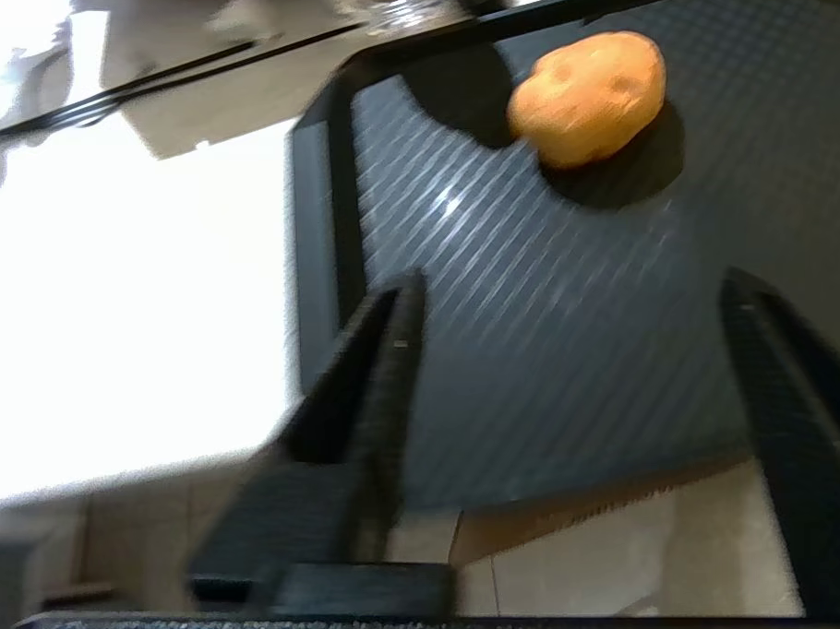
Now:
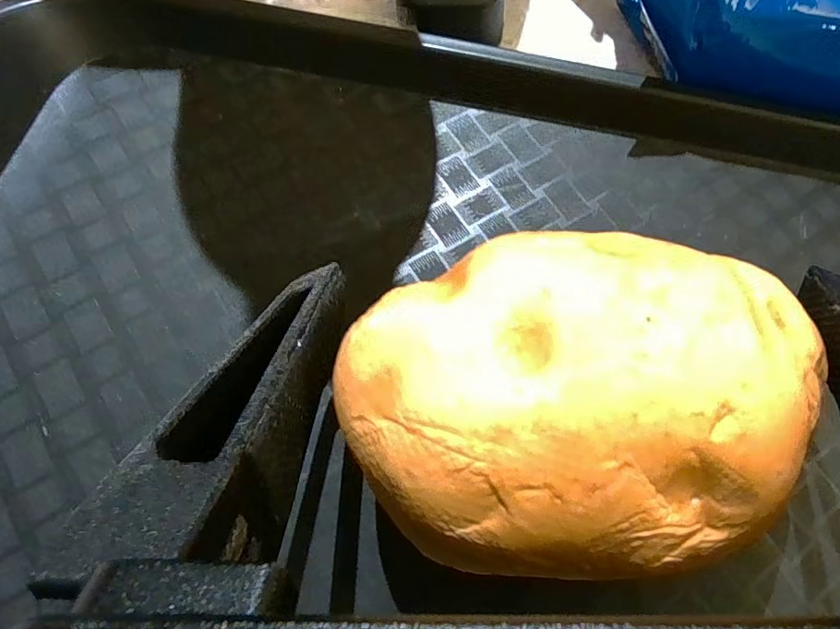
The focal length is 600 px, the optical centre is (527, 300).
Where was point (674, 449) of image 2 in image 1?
[611, 77]
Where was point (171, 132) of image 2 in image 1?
[406, 96]
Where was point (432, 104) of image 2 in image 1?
[495, 43]
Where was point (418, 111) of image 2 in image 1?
[491, 48]
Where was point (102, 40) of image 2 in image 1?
[364, 76]
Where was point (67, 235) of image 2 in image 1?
[393, 143]
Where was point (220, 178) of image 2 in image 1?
[433, 102]
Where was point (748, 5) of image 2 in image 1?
out of view
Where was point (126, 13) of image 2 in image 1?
[370, 61]
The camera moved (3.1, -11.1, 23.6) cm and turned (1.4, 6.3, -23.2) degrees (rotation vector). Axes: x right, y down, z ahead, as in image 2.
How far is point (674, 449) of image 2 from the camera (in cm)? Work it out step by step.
In image 1: (611, 77)
Lens distortion: small
With the camera's turn undone = (611, 77) rotated by (-1.4, -6.3, 23.2) degrees = (622, 133)
Shift in y = 133 − 449 = -316 px
Pixels from centre = 133 − 300 = -167 px
Depth = (focal length × move down − pixels from centre × move ahead) / shift = (600 × (-11.1) − (-167) × 23.6) / (-316) = (-6660 − (-3941.2)) / (-316) = -2718.8 / (-316) = 8.6 cm
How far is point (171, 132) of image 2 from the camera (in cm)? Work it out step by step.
In image 1: (406, 96)
Lens distortion: small
With the camera's turn undone = (406, 96) rotated by (-1.4, -6.3, 23.2) degrees = (428, 63)
Shift in x = 428 − 171 = 257 px
Pixels from centre = 428 − 527 = -99 px
Depth = (focal length × move right − pixels from centre × move ahead) / shift = (600 × 3.1 − (-99) × 23.6) / 257 = (1860 − (-2336.4)) / 257 = 4196.4 / 257 = 16.3 cm
